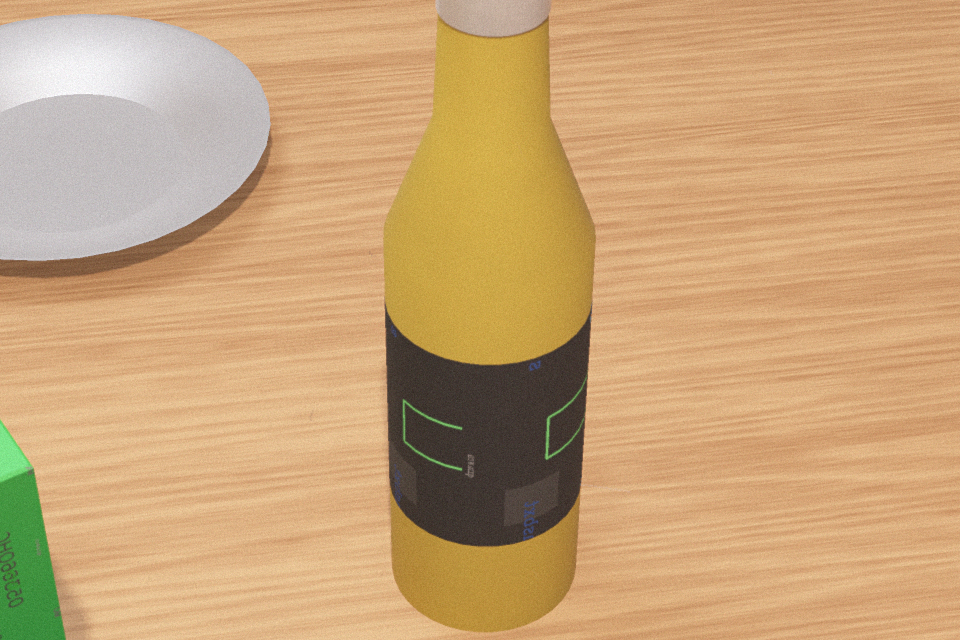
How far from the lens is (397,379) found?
608 mm

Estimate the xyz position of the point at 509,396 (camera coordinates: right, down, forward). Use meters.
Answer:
(0.008, 0.022, 0.592)

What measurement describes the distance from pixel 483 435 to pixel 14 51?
36.2 cm

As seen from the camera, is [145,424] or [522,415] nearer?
[522,415]

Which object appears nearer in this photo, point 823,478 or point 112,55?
point 823,478

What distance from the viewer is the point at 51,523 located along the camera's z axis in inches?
27.27

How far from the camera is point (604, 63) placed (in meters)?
0.89

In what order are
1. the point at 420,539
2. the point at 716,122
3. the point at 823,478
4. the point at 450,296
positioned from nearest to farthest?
the point at 450,296 → the point at 420,539 → the point at 823,478 → the point at 716,122

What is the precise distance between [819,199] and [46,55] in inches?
12.75

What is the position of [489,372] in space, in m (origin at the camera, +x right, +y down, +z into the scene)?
(0.003, 0.015, 0.585)

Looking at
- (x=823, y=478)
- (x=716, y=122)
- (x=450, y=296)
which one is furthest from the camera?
(x=716, y=122)

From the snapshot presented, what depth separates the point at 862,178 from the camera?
83.6 cm

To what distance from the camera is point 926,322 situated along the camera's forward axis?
77.2 centimetres

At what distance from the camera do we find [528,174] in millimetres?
557

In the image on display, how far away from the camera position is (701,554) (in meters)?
0.69

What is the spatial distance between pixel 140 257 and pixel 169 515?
0.14 meters

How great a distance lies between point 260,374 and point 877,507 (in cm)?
22.1

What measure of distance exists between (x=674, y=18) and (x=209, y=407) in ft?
1.00

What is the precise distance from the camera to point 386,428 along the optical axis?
728 mm

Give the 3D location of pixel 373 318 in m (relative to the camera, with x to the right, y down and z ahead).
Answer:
(-0.039, -0.001, 0.771)

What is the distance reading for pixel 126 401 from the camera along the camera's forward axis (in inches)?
28.99

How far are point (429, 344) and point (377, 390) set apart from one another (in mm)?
159

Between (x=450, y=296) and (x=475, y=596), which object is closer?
(x=450, y=296)
